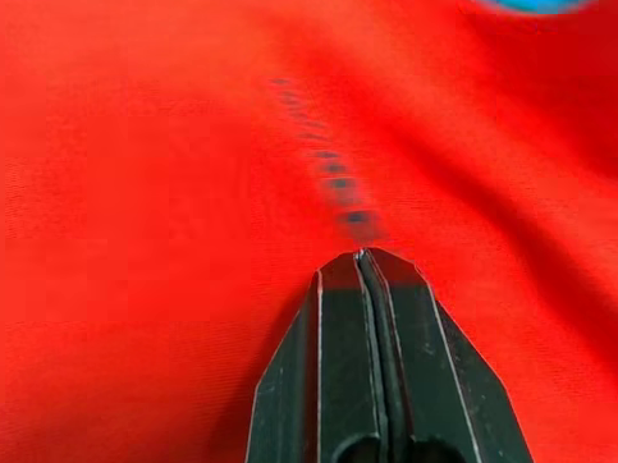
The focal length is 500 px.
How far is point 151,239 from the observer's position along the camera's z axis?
0.101 metres

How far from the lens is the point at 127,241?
0.100m

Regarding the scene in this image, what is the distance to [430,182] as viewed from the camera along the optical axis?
10.8cm

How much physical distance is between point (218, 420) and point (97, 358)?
2.4 cm

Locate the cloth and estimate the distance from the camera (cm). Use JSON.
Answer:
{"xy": [181, 169], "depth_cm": 10.8}

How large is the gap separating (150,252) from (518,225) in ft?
0.243

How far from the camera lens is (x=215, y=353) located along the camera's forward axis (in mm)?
90

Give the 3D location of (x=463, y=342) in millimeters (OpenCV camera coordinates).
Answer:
(22, 15, 69)

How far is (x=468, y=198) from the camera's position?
105 millimetres

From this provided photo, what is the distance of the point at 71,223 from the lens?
102mm

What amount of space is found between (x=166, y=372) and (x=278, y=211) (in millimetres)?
38

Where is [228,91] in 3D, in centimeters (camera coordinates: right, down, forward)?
(-1.9, -3.3, 11.8)

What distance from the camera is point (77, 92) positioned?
117 millimetres

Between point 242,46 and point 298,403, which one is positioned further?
point 242,46

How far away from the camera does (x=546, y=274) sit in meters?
0.096

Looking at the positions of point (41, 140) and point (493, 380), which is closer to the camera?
point (493, 380)

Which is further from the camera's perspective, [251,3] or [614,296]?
[251,3]
